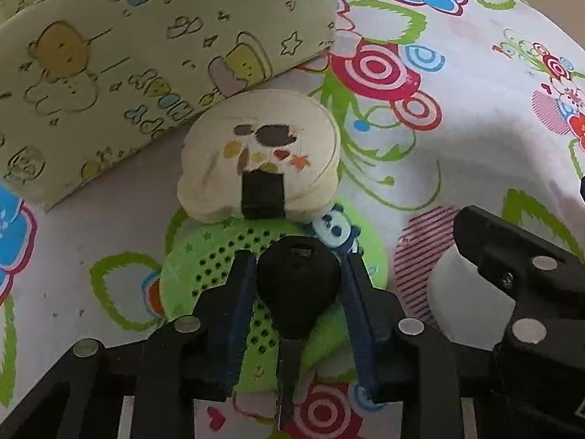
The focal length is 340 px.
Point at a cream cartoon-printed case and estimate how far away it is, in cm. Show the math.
Position in the image: (261, 151)
Edges: (181, 156), (340, 155)
Span in the image = √((340 − 181)² + (156 − 155)²) = 159 px
Real span ≈ 7.2 cm
Distance from the camera = focal length × real span ÷ span in the image = 340 × 7.2 ÷ 159 = 15.4 cm
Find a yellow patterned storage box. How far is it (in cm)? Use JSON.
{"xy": [125, 29], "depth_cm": 10.7}
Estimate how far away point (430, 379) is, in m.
0.056
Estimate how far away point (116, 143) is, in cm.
14.7
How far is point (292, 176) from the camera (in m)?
0.139
